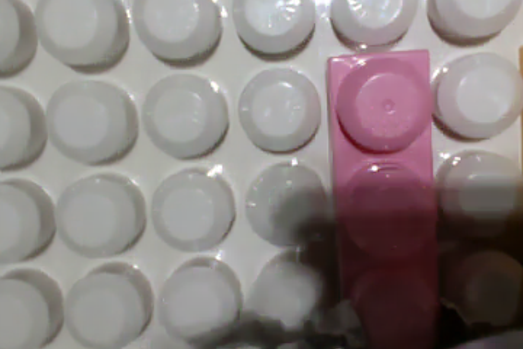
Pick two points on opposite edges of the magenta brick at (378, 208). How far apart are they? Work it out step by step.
Real size ≈ 3.2 cm
Edges: (336, 210), (435, 206)
Apparent size = √((435 - 336)² + (210 - 206)²) = 99 px
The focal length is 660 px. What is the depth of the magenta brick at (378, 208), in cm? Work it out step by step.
Distance from the camera = focal length × real size / apparent size = 660 × 3.2 / 99 = 21.3 cm
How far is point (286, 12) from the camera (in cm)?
21.1
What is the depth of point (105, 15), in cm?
21.3
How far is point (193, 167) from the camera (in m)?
0.23
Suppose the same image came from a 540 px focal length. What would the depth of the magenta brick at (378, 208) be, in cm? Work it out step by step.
Distance from the camera = focal length × real size / apparent size = 540 × 3.2 / 99 = 17.5 cm
